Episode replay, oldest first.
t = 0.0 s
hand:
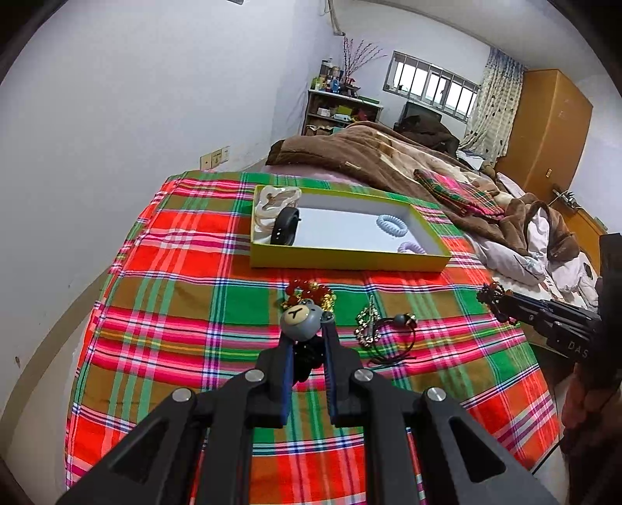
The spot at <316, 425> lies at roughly 15 cm from the camera.
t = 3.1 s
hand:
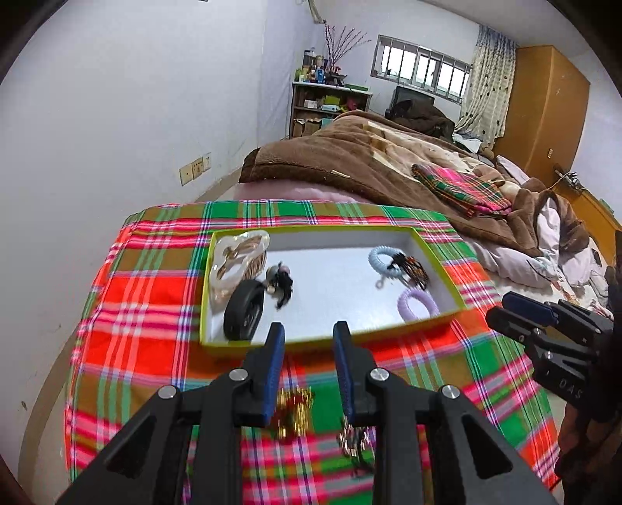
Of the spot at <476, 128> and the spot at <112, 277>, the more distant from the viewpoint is the spot at <476, 128>.
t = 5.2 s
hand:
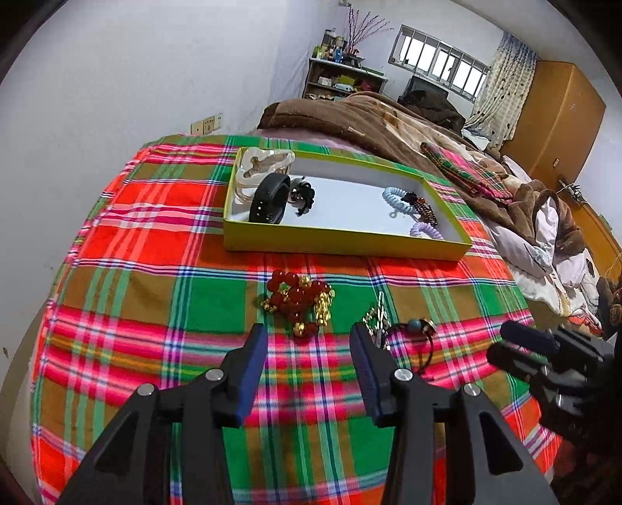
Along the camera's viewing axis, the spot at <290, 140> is 38 cm out.
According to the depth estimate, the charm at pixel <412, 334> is 18 cm from the camera.
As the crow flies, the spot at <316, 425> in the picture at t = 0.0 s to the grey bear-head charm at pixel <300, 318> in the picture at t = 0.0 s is 11 cm.
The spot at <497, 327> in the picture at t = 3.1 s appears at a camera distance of 13 cm.
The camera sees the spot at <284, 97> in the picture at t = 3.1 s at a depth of 170 cm.
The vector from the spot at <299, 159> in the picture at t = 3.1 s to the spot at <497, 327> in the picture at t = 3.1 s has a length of 48 cm.
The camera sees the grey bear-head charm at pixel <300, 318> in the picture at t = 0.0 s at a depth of 10 cm.
